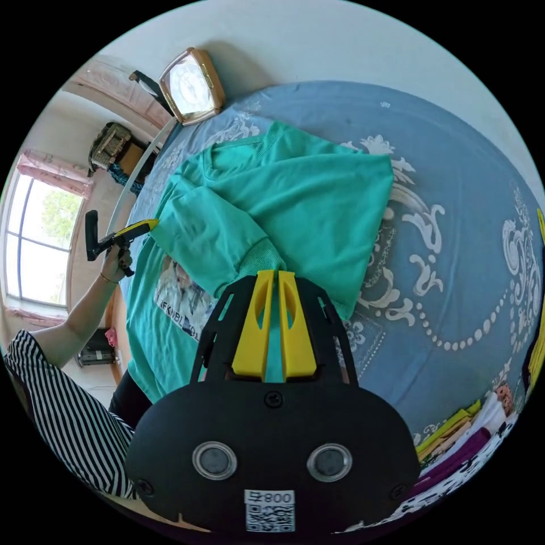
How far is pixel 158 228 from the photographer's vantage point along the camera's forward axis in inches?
12.46

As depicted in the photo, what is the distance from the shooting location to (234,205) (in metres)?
0.26

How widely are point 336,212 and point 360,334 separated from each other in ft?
0.52

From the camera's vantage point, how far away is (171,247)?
0.965 feet

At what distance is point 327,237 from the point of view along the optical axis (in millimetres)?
187

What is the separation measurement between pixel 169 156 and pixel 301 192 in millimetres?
779

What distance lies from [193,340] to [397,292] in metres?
0.35

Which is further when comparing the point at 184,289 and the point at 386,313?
the point at 184,289

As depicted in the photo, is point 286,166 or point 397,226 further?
point 286,166

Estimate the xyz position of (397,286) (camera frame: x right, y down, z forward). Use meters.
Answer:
(0.151, 0.013, 0.159)

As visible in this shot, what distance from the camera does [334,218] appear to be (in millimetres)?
187

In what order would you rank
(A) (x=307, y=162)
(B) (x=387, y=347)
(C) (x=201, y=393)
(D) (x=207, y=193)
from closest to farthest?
(C) (x=201, y=393), (B) (x=387, y=347), (A) (x=307, y=162), (D) (x=207, y=193)

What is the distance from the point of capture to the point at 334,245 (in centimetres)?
18.3

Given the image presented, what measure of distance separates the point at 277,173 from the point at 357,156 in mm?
124

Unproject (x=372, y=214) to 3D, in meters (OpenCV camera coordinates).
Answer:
(0.124, -0.076, 0.168)

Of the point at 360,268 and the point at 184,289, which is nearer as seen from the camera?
the point at 360,268

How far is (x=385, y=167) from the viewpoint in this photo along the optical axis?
0.501 feet

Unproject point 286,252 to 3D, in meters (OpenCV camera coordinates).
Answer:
(0.017, -0.032, 0.210)

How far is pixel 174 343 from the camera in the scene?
0.30 m

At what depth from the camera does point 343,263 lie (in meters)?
0.17

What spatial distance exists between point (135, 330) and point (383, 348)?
658mm

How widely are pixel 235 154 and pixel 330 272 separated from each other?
339 mm

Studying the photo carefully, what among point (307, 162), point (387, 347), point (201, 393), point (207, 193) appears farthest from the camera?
point (207, 193)
